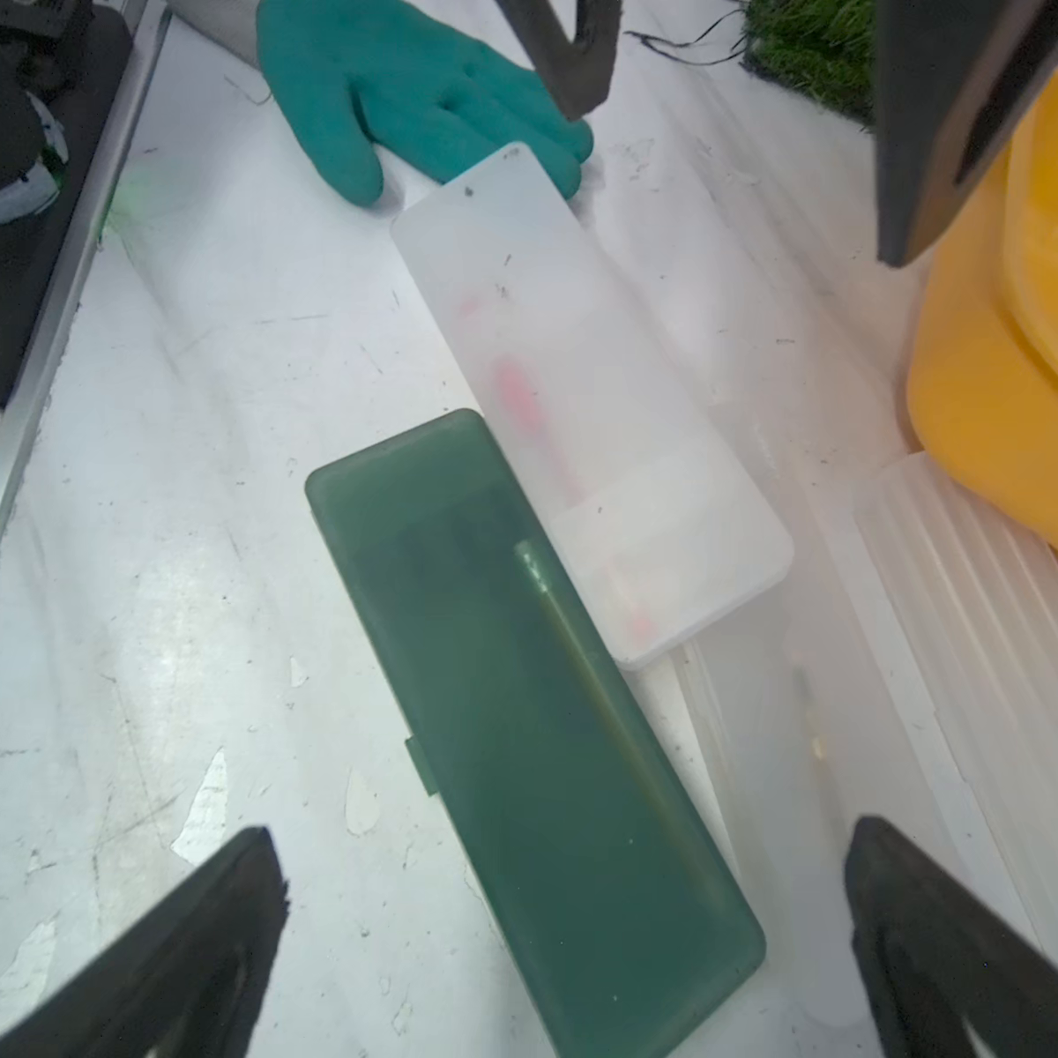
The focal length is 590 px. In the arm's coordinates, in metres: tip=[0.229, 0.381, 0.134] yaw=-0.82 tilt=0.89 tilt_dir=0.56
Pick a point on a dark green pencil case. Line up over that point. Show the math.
Dark green pencil case: pixel (534, 733)
Spot straight below the gripper: (484, 824)
Gap right in the picture ≈ 0.014 m
Gap up in the picture ≈ 0.025 m
Picture right, in the arm's axes = (cos(yaw), sin(yaw)) = (cos(-0.82), sin(-0.82)) = (0.682, -0.731)
Picture up, in the arm's axes = (-sin(yaw), cos(yaw)) = (0.731, 0.682)
Move = gap right × picture right + gap up × picture up = 0.014 × (0.682, -0.731) + 0.025 × (0.731, 0.682) = (0.028, 0.007) m
Target = tip + move = (0.229, 0.381) + (0.028, 0.007) = (0.257, 0.388) m
Length of the move = √(0.028² + 0.007²) = 0.029 m
Lined up already (within 0.02 m)? 0.029 ≥ 0.02, so no
